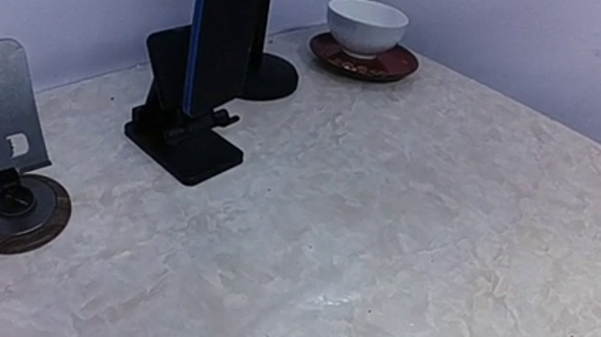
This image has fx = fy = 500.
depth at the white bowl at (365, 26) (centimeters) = 66.8
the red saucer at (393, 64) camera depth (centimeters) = 70.8
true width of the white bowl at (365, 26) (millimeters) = 106
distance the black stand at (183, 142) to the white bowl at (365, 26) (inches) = 12.4
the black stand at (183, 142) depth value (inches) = 18.3
